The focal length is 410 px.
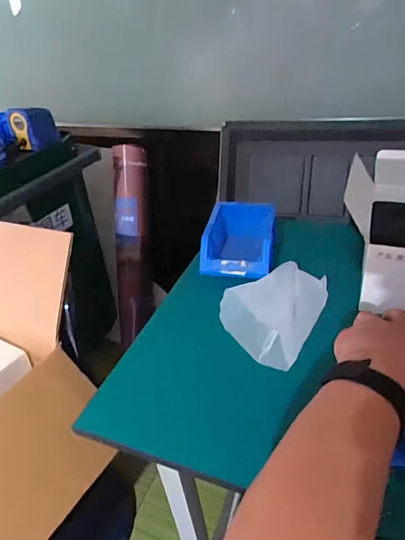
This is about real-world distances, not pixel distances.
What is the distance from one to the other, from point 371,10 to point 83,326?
1453 mm

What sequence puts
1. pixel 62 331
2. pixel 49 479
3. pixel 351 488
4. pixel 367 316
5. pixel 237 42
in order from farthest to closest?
pixel 237 42
pixel 62 331
pixel 49 479
pixel 367 316
pixel 351 488

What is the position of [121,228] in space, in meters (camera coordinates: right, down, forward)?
(-0.270, -0.138, 1.366)

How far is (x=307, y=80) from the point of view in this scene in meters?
1.667

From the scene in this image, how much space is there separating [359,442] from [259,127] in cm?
93.9

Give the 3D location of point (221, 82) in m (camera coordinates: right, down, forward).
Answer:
(0.097, -0.969, 2.107)

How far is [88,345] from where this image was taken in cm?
132.5

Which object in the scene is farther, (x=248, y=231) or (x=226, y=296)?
(x=248, y=231)

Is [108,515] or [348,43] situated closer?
[108,515]

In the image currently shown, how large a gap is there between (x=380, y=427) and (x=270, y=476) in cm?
9.8

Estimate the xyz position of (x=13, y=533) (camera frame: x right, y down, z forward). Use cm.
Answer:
(-25.0, 35.0, 54.2)

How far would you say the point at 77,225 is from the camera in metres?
1.247

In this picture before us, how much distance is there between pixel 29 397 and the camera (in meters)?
0.632

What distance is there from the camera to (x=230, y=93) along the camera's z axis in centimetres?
211.1

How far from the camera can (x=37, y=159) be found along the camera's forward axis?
40.83 inches

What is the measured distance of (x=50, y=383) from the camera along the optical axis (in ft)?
2.157

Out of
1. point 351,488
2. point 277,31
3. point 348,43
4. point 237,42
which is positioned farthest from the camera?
point 237,42

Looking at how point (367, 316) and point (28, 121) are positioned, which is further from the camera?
point (28, 121)

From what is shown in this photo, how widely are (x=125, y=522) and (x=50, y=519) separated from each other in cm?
58.6

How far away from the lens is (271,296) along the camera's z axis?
0.622 meters

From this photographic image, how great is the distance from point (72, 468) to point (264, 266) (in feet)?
1.426

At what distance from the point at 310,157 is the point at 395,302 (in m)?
0.530

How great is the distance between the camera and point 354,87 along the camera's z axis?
1.474m
